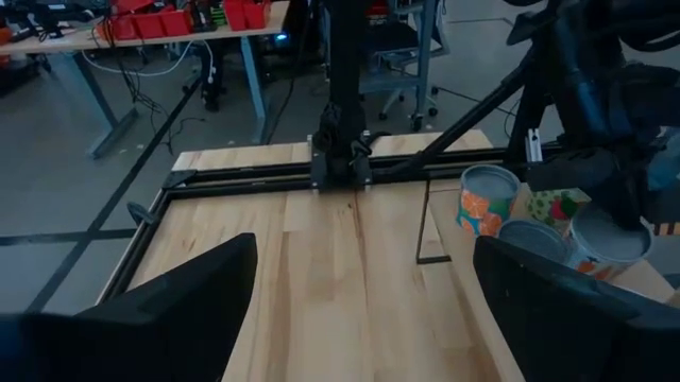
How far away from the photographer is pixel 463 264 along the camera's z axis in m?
0.37

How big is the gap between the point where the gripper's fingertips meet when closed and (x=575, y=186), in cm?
24.9

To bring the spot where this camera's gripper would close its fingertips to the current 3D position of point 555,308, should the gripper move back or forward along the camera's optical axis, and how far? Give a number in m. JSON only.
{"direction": "back", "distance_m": 0.036}

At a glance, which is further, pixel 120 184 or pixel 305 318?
pixel 120 184

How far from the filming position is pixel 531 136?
0.64m

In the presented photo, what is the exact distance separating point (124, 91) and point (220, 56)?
4.205 ft

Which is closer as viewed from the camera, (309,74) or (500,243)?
(500,243)

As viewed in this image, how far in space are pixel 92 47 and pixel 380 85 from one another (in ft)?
5.80

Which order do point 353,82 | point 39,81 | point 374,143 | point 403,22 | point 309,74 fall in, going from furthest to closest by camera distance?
point 39,81 > point 309,74 > point 403,22 > point 374,143 > point 353,82

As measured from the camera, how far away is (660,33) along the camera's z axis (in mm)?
257

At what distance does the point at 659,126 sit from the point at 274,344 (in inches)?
18.82

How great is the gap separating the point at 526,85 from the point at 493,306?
2.010 feet

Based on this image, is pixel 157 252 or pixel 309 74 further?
pixel 309 74

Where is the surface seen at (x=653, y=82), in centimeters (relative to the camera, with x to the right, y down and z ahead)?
(24.9, -8.9, 27.1)

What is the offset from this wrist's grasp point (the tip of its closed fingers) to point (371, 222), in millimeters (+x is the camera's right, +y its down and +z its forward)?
(44, 33, 528)

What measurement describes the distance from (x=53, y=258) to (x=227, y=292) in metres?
2.24

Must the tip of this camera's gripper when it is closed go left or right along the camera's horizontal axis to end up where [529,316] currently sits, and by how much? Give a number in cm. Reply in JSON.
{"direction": "right", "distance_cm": 3.5}

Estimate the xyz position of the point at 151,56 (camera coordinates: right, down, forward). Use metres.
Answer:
(-1.425, -1.026, 2.545)

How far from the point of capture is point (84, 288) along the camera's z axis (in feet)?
5.25

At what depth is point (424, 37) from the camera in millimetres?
2073

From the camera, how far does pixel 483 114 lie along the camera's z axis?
62.1 cm

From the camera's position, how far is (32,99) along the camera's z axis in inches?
130.04

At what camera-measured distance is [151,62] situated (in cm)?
255.8

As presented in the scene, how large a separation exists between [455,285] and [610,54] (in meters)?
0.35

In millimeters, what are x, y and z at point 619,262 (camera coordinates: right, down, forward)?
(253, 63, 309)

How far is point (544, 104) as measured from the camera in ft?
1.99

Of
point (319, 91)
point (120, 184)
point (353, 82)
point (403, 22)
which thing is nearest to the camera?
point (353, 82)
